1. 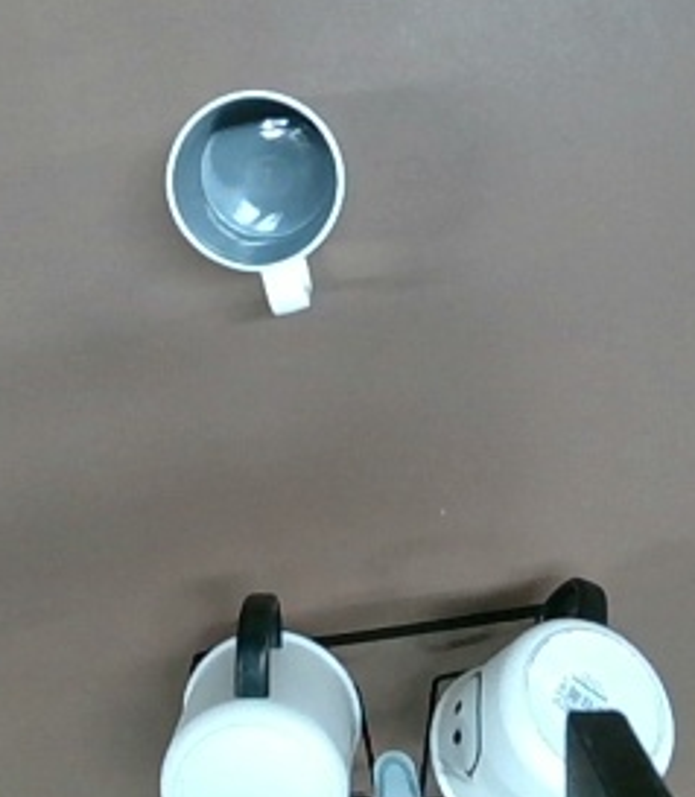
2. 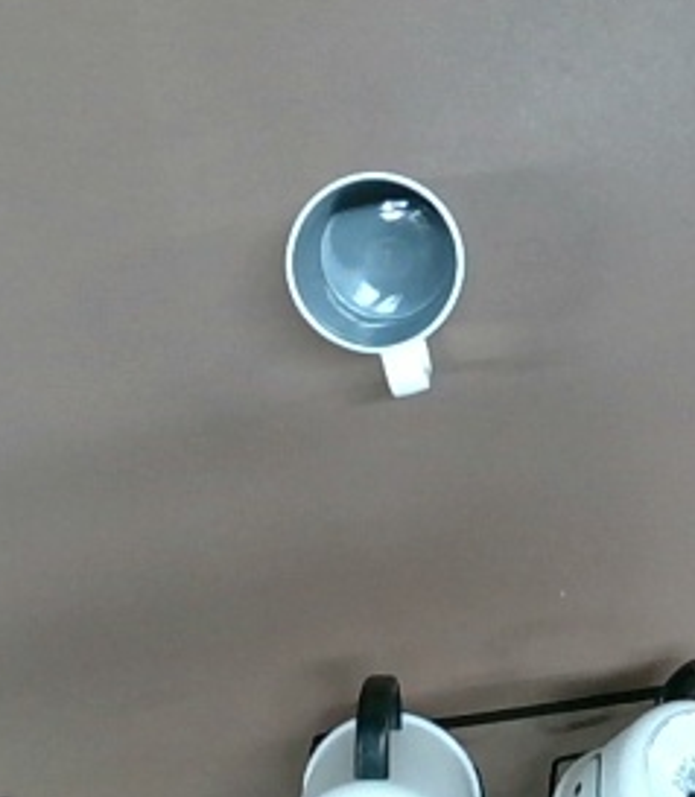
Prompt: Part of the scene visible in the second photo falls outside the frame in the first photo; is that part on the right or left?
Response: left

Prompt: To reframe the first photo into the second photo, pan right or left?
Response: left

